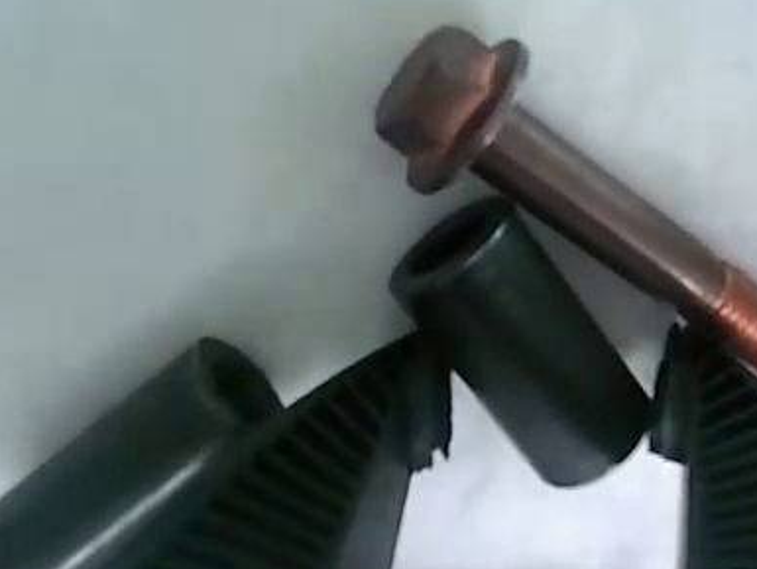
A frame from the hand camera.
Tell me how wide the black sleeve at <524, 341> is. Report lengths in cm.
1.7cm

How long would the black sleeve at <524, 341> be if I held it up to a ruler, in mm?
38mm

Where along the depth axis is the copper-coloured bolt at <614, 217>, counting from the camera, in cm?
11.1cm

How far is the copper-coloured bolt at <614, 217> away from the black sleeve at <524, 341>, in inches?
0.8in

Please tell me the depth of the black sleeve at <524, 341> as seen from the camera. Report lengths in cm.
10.7cm

